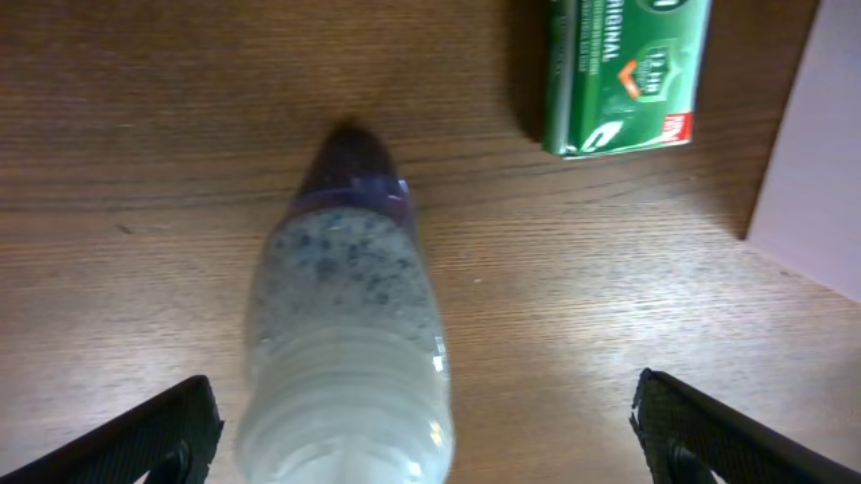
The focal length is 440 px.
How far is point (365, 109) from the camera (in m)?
0.177
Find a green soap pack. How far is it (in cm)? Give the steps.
Location: (626, 42)
Opposite edges: (549, 78), (697, 78)
Size in the image = 697 − 549 = 148 px
Actual size ≈ 5.4 cm
Depth = focal length × actual size ÷ size in the image = 440 × 5.4 ÷ 148 = 16.1 cm
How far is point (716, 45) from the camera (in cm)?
18.3
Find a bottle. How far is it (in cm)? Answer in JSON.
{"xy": [345, 424], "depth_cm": 7.4}
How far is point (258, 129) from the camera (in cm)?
17.5
